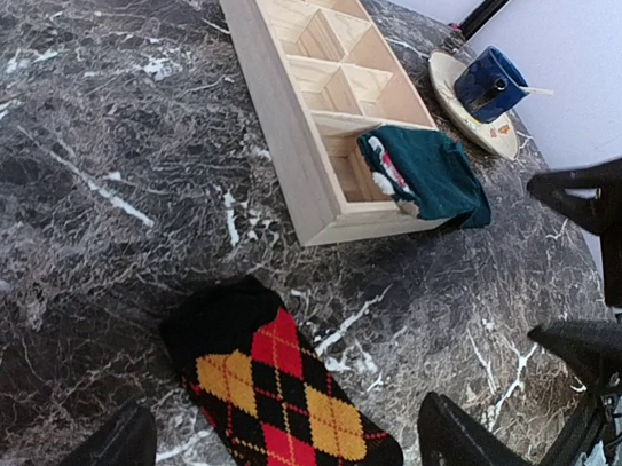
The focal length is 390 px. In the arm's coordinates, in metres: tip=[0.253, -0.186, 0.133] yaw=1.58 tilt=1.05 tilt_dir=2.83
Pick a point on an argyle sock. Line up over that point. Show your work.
Argyle sock: at (294, 433)
Going straight down, the gripper lands at: (175, 423)
Gap right in the picture ≈ 0.066 m
Gap up in the picture ≈ -0.005 m
Picture right, in the arm's axes = (cos(yaw), sin(yaw)) = (cos(1.58), sin(1.58)) = (-0.009, 1.000)
Picture up, in the arm's axes = (-sin(yaw), cos(yaw)) = (-1.000, -0.009)
Move = gap right · picture right + gap up · picture up = 0.066 · (-0.009, 1.000) + (-0.005) · (-1.000, -0.009) = (0.004, 0.066) m
Target = tip + move = (0.253, -0.186) + (0.004, 0.066) = (0.257, -0.120) m
Length of the move = √(0.004² + 0.066²) = 0.066 m
Lined up to begin with (within 0.02 m)? 0.066 ≥ 0.02, so no
